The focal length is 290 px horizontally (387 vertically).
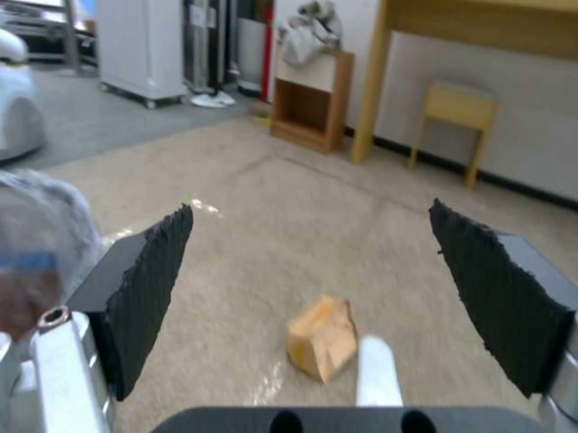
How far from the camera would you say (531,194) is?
1.669 meters

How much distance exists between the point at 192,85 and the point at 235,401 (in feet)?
7.397

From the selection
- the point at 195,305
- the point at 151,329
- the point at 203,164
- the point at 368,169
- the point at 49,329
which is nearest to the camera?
the point at 49,329

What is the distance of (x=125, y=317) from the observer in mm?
77

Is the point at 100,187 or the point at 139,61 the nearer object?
the point at 100,187

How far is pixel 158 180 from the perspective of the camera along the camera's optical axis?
1.192 meters

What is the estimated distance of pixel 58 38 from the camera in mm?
2595

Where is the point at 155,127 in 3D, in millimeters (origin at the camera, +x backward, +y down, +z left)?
(-1687, -383, 777)

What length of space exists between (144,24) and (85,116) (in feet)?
1.808

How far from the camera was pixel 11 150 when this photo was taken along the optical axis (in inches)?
43.25

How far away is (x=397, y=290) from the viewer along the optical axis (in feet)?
2.867

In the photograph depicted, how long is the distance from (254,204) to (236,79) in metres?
2.036

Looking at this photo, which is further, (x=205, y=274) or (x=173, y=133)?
(x=173, y=133)

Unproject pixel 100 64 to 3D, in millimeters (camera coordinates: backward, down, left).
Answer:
(-2059, -804, 1334)

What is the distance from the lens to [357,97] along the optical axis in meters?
2.008

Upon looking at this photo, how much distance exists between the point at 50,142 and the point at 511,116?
93.35 inches

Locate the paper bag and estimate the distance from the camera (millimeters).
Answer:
(323, 346), 613 millimeters

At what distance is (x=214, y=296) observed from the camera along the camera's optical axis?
75.4cm
